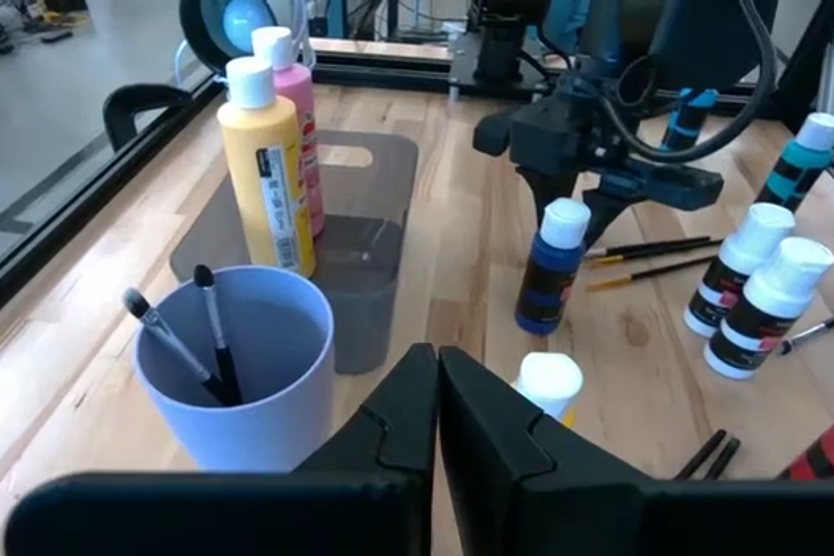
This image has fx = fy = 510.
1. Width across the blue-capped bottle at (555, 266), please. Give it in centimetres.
3.1 cm
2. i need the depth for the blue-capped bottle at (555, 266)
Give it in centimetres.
33.2 cm
